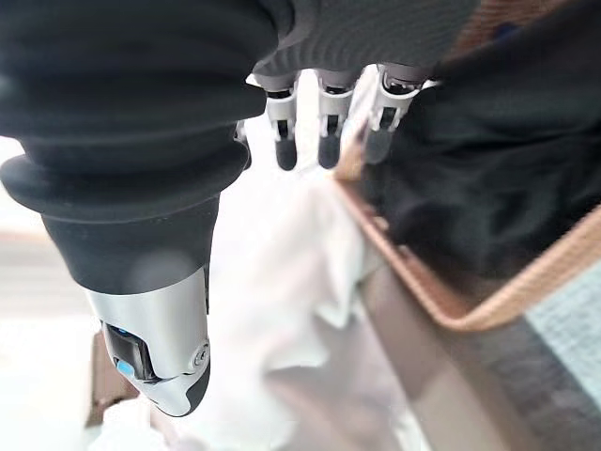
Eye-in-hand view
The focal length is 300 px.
Question: What's the range from the camera to the spot at (x=528, y=381)?
Answer: Close to 421 millimeters.

Question: What's the range from the camera to the spot at (x=108, y=318)?
Answer: Close to 64 millimeters.

Question: What's the range from the camera to the spot at (x=455, y=358)?
Answer: Close to 329 millimeters.

